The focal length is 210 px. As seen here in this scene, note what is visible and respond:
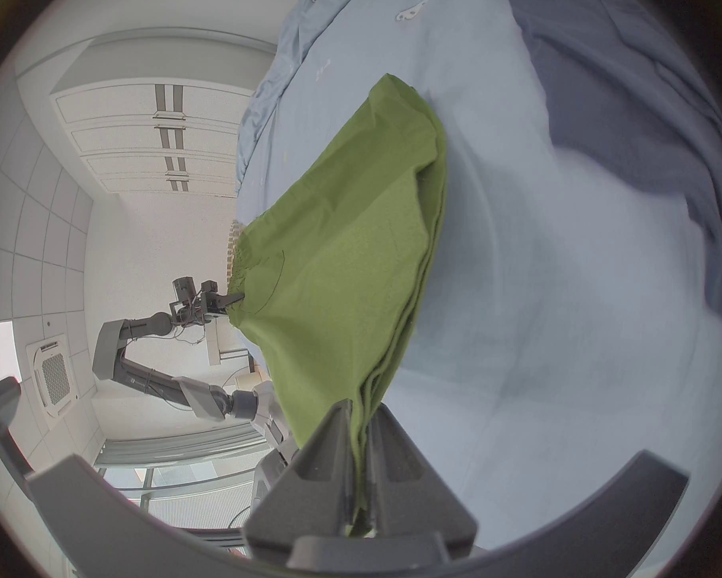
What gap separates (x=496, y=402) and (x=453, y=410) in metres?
0.03

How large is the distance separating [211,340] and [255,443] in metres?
1.79

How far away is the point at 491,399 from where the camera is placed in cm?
10.7

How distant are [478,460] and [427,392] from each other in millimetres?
64

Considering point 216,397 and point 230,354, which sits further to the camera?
point 230,354

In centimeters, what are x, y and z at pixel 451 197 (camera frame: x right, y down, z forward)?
(6.2, -6.2, 12.9)

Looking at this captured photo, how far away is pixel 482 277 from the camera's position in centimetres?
11.6

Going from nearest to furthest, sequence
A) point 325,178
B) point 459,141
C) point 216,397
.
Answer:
point 459,141, point 325,178, point 216,397

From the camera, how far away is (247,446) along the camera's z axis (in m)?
2.40

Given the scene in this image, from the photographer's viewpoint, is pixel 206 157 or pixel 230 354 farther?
pixel 230 354

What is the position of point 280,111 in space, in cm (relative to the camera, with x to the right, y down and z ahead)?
(-23.2, -53.1, 47.4)

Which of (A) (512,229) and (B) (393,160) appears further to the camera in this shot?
(B) (393,160)

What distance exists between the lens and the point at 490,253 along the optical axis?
0.11 metres

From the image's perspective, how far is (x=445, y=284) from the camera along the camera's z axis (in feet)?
0.45

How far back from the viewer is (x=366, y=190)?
0.601ft

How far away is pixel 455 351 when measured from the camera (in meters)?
0.13

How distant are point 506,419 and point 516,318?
64mm

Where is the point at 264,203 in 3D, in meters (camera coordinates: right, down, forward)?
(-0.265, -0.239, 0.517)

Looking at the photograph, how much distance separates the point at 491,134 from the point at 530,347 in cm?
13.1

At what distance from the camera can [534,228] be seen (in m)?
0.09

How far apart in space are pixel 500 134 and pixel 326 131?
254mm

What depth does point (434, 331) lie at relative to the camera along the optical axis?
5.60 inches

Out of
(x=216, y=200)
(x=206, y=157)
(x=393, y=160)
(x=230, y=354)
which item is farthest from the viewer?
(x=230, y=354)
